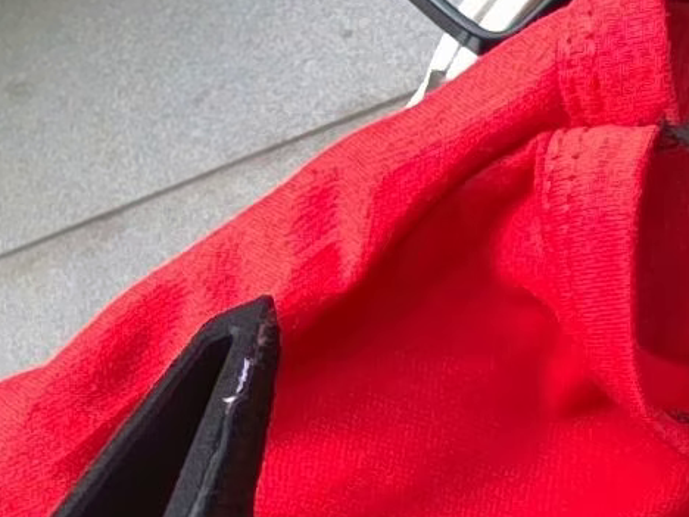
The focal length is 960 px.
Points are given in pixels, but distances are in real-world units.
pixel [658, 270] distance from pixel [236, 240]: 64 mm
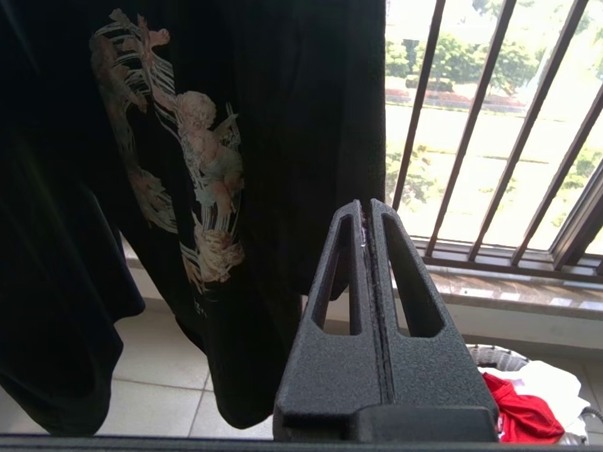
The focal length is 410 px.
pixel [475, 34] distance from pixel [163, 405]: 1264 mm
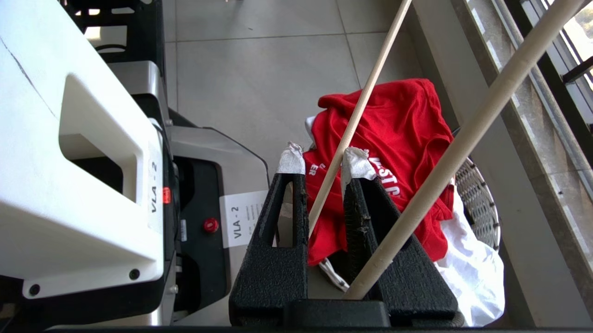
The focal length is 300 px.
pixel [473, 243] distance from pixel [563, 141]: 413 mm
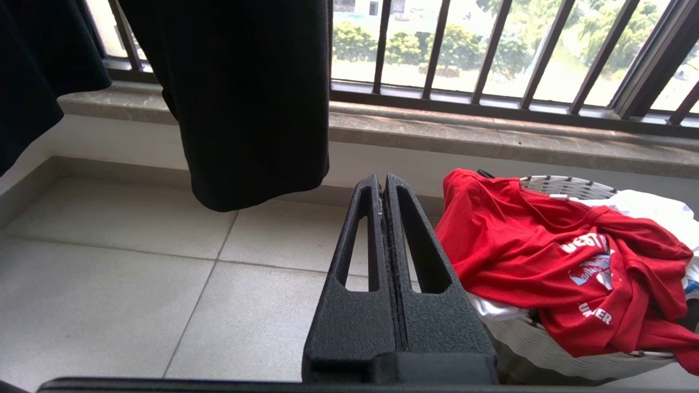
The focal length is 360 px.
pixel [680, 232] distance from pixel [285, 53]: 663 mm
